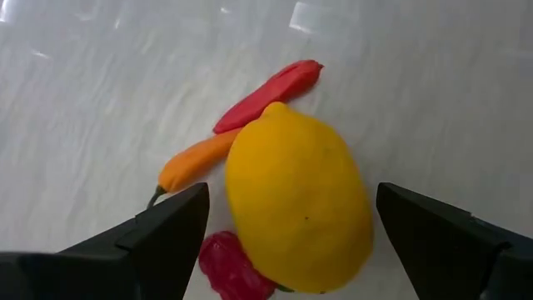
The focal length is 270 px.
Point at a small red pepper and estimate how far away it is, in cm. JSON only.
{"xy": [293, 82], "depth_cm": 11.6}
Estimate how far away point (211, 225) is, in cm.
12.5
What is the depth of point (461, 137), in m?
0.119
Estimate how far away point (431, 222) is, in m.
0.076
